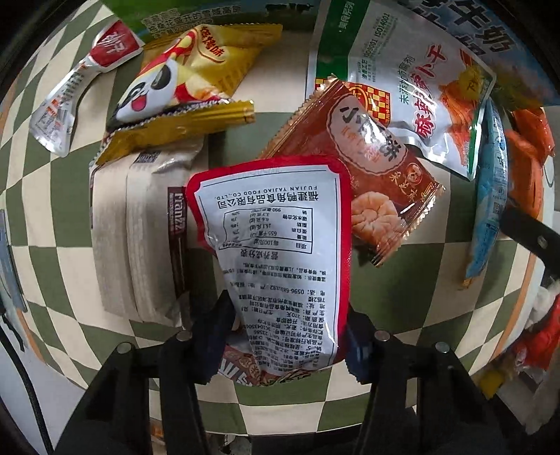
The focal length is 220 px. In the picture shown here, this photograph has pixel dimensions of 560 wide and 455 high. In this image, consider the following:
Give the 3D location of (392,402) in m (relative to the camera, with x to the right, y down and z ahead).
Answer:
(0.031, 0.047, 0.041)

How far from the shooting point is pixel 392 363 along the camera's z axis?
5.8 centimetres

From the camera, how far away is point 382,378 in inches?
2.06

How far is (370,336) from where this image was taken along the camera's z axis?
77mm

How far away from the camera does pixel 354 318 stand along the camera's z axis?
0.292ft

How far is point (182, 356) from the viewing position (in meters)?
0.063

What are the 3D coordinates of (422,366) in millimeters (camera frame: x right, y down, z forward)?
(55, 50, 59)

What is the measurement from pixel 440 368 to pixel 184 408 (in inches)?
3.32

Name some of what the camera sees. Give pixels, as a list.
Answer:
- yellow panda packet (185, 81)
- beige biscuit pack (137, 228)
- red-edged white pouch (280, 230)
- silver sachet (70, 94)
- brown-red packet (368, 157)

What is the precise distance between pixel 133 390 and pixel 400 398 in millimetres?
83

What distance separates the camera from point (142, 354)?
0.062 metres

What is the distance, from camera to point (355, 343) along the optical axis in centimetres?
7.4

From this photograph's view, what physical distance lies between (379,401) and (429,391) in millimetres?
25

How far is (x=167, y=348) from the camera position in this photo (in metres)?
0.065
